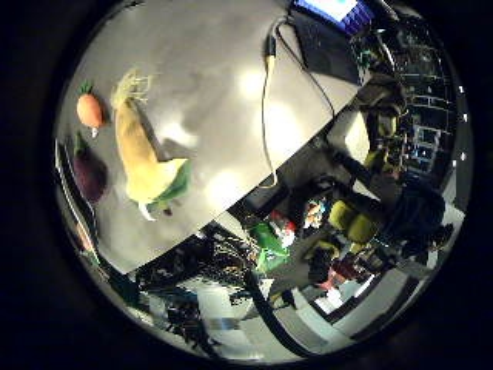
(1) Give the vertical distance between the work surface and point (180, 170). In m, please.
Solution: 0.022
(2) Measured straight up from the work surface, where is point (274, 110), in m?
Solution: 0.000
